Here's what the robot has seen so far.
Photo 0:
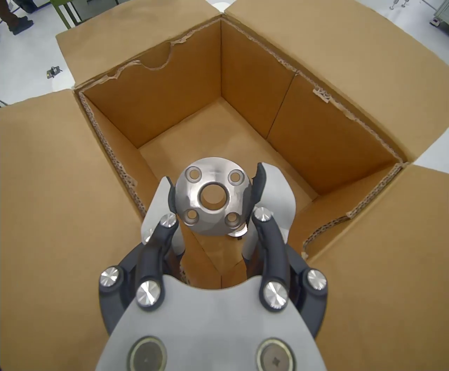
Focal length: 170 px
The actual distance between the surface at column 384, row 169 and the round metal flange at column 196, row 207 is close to 199 mm.
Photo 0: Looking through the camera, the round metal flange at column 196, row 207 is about 113 mm away.
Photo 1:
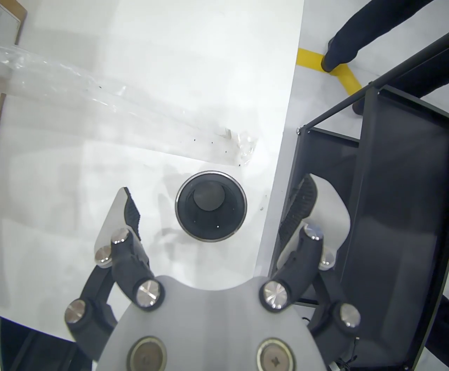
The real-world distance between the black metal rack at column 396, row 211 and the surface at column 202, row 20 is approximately 613 mm.
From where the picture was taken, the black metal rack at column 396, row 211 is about 413 mm away.
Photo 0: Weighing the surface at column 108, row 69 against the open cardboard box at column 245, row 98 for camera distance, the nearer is the surface at column 108, row 69.
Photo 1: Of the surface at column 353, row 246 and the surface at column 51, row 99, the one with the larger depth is the surface at column 353, row 246.
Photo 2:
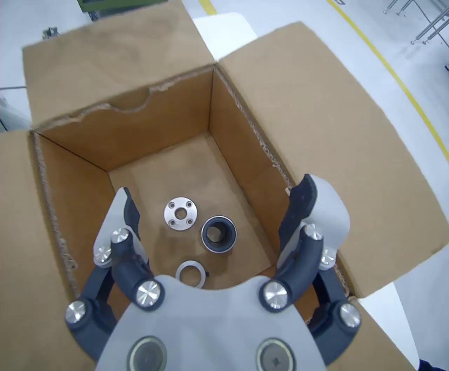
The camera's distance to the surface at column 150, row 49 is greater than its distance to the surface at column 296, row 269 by 131 mm.
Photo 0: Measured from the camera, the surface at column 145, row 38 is 215 mm away.
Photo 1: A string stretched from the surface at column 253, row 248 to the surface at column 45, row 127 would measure 272 mm.
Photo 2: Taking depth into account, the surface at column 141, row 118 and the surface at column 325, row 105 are 223 mm apart.
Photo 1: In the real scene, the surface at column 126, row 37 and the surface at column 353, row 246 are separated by 597 mm, point to point.
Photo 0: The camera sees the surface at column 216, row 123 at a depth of 349 mm.
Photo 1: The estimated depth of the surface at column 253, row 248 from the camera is 189 mm.
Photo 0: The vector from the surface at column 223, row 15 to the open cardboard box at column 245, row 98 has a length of 124 mm.
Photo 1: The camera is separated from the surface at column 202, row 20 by 181 mm.
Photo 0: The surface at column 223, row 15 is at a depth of 228 mm.
